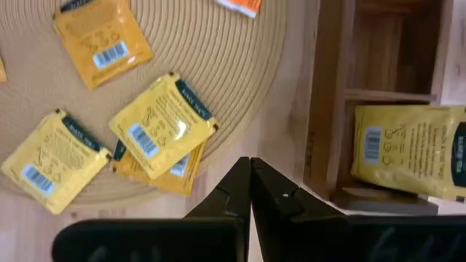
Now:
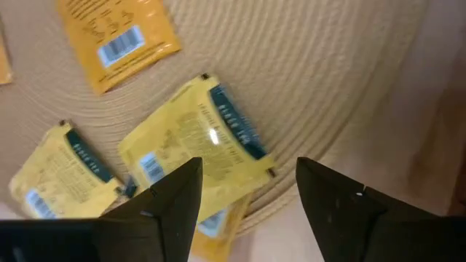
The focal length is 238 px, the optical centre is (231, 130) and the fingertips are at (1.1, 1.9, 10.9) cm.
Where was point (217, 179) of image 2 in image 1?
[182, 135]
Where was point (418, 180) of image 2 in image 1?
[292, 126]
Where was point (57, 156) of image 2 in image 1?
[54, 136]
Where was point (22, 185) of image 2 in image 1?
[18, 163]
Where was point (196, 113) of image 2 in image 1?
[168, 95]
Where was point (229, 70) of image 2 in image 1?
[186, 71]
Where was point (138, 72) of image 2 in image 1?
[123, 73]
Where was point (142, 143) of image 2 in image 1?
[129, 117]
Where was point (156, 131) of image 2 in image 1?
[140, 108]
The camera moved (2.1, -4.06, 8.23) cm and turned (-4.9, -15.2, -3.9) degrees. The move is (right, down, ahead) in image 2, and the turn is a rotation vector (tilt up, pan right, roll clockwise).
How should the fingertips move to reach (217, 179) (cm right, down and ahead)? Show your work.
In image 1: (182, 135)
Lens distortion: small
Corrected for the turn = (182, 135) rotated by (4.9, 15.2, 3.9) degrees = (246, 113)
Parallax in y = 113 - 179 = -66 px
Pixels from centre = 113 - 130 = -17 px
Depth = (focal length * move down - pixels from centre * move ahead) / parallax = (238 * (-4.06) - (-17) * 8.23) / (-66) = (-966.28 - (-139.91)) / (-66) = -826.37 / (-66) = 12.5 cm
Right of the camera = (x - centre x) * depth / focal length = (217 - 231) * 12.5 / 238 = -0.7 cm
Down from the camera = (y - centre y) * depth / focal length = (179 - 130) * 12.5 / 238 = 2.6 cm
Offset = (right, down, depth) - fingertips = (-0.7, 2.6, 12.5) - (1.1, 1.9, 10.9) = (-1.8, 0.7, 1.6) cm
Between the fingers? maybe
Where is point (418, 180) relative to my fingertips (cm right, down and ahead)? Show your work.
In image 1: (292, 126)
Lens distortion: small
Corrected for the turn = (292, 126) rotated by (4.9, 15.2, 3.9) degrees = (367, 111)
Parallax in y = 111 - 180 = -69 px
Pixels from centre = 111 - 130 = -19 px
Depth = (focal length * move down - pixels from centre * move ahead) / parallax = (238 * (-4.06) - (-19) * 8.23) / (-69) = (-966.28 - (-156.37)) / (-69) = -809.91 / (-69) = 11.7 cm
Right of the camera ~ 9.4 cm
Down from the camera ~ 2.5 cm
Offset = (right, down, depth) - fingertips = (9.4, 2.5, 11.7) - (1.1, 1.9, 10.9) = (8.3, 0.6, 0.8) cm
Between the fingers? no
